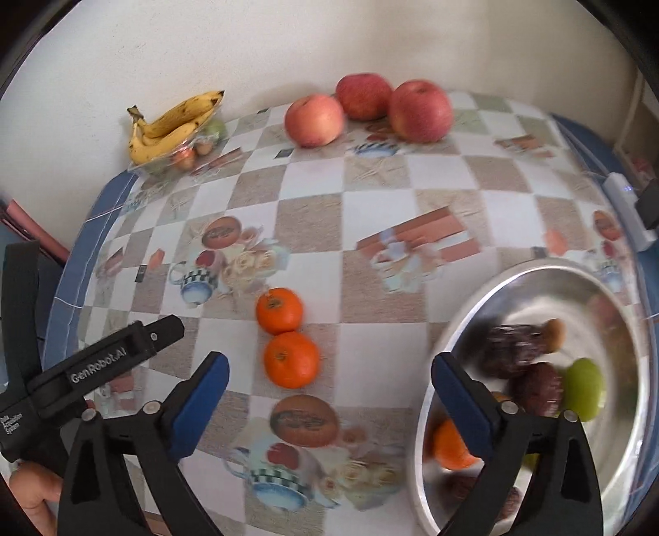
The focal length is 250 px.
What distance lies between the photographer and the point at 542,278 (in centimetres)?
14.3

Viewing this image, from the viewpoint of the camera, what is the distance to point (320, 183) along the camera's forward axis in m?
0.247

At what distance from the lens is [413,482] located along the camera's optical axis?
4.22 inches

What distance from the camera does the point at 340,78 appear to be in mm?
321

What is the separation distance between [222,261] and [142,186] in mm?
353

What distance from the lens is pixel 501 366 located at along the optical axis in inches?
5.15

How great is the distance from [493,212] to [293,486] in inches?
11.27

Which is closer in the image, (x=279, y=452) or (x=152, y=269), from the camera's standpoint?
(x=279, y=452)

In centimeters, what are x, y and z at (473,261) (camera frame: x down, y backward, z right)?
(-1.8, -18.4, 11.9)

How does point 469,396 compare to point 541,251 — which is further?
point 541,251

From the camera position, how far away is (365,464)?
0.144 meters

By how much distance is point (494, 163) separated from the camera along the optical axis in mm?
215

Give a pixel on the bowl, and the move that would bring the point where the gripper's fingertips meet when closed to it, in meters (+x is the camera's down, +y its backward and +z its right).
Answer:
(494, 297), offset (-0.027, -0.016, 0.112)

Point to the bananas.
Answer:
(173, 124)

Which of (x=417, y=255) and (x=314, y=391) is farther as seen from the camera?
(x=417, y=255)

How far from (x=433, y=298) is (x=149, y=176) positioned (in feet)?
1.801

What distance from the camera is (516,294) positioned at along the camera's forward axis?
15.1 centimetres

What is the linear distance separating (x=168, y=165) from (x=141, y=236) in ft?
0.423

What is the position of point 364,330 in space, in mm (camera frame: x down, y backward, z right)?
(36, -187, 27)
